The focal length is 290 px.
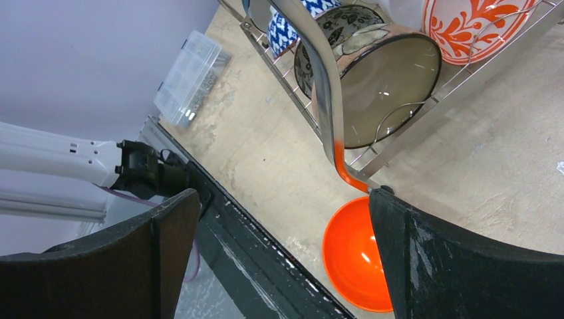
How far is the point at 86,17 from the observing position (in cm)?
60.0

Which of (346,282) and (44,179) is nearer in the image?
(346,282)

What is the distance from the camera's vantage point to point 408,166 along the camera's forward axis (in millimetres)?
345

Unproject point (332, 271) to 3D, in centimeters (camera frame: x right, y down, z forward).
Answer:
(4.9, 11.6, 31.3)

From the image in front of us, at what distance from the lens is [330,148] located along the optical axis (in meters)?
0.21

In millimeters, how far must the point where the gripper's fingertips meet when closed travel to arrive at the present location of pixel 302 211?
275

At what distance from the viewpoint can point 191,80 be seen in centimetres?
62.2

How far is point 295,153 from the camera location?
453 millimetres

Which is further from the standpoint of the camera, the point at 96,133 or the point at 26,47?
the point at 96,133

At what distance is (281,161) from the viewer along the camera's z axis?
1.532 ft

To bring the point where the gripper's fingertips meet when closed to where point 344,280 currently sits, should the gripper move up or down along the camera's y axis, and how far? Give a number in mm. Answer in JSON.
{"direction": "down", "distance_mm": 109}

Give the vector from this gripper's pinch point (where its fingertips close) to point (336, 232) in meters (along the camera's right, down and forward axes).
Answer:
(0.057, 0.061, 0.176)

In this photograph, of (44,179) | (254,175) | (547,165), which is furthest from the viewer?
(44,179)

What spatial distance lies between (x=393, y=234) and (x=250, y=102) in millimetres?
470

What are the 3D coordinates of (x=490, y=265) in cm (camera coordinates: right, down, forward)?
(4.3, 2.2, 6.1)

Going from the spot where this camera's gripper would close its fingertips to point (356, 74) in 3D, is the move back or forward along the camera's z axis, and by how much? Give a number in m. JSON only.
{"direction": "forward", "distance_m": 0.119}

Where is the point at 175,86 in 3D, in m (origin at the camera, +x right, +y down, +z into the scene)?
(-0.254, -0.178, 0.654)

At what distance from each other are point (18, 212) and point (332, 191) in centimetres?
71.6

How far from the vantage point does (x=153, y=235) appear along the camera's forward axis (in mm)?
98

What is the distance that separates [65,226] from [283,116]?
0.72 meters

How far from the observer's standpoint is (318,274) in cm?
37.9

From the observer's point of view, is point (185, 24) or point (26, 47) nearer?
point (26, 47)

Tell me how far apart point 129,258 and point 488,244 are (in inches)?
4.00

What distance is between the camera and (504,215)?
0.911 ft

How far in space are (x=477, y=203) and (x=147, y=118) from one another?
2.531 feet

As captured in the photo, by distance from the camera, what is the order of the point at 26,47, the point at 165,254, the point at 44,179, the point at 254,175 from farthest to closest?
the point at 44,179
the point at 26,47
the point at 254,175
the point at 165,254

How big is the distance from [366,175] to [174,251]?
237mm
